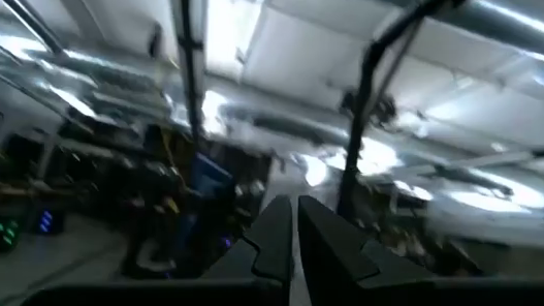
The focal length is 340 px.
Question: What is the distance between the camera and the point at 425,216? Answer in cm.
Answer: about 446.9 centimetres

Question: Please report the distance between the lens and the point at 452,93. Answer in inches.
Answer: about 110.7 inches

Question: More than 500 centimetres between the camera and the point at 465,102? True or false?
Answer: false

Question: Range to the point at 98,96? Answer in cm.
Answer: about 414.4 centimetres

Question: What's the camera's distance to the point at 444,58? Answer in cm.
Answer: about 243.5 centimetres

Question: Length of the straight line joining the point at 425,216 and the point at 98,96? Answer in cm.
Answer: about 451.7 centimetres

